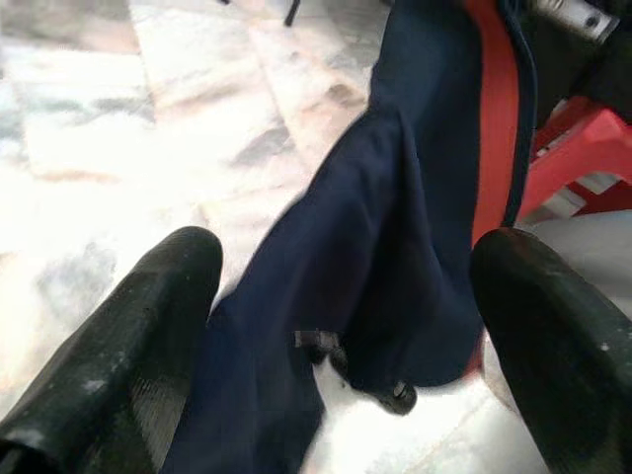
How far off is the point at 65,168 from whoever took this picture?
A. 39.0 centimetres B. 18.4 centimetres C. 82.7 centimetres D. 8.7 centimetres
C. 82.7 centimetres
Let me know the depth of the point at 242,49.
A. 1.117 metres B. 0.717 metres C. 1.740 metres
A. 1.117 metres
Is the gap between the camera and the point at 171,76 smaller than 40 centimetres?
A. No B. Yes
A. No
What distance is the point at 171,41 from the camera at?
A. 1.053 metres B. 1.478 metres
A. 1.053 metres
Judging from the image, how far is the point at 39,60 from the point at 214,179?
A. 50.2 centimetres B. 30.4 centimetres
A. 50.2 centimetres
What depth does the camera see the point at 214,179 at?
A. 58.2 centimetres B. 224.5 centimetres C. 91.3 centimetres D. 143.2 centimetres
C. 91.3 centimetres
